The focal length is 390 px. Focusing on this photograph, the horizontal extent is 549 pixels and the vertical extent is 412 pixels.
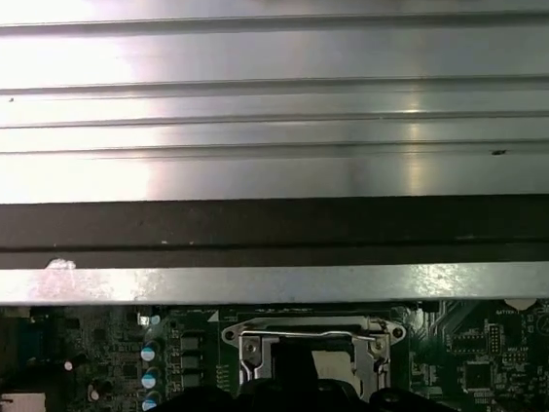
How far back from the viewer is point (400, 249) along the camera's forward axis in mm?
67

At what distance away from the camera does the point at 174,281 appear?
0.068 metres

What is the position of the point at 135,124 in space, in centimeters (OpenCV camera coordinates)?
(-8.8, -5.2, 24.4)

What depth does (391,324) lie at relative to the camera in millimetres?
215

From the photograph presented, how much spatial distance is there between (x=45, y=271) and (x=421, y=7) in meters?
0.253

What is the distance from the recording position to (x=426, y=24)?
0.783 feet

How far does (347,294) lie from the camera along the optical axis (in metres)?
0.067

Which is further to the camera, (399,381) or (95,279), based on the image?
(399,381)

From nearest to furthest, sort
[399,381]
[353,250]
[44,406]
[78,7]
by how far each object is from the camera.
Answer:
[353,250] → [44,406] → [399,381] → [78,7]

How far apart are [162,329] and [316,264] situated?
17.6cm

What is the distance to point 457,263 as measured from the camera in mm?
67

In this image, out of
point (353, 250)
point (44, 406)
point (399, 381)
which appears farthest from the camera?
point (399, 381)

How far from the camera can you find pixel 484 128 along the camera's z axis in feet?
0.802

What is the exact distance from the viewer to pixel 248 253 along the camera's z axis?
67 millimetres

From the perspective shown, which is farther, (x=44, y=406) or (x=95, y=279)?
(x=44, y=406)

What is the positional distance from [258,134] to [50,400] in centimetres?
18.6

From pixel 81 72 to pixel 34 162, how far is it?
0.211ft

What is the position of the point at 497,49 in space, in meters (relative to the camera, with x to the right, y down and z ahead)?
(0.138, -0.097, 0.238)

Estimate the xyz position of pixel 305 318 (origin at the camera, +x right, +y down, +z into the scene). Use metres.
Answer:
(0.017, 0.063, 0.214)

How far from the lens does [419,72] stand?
23.9 cm

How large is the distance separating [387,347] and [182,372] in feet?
0.375

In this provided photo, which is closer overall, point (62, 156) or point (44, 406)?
point (44, 406)

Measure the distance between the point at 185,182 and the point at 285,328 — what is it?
10.9 centimetres
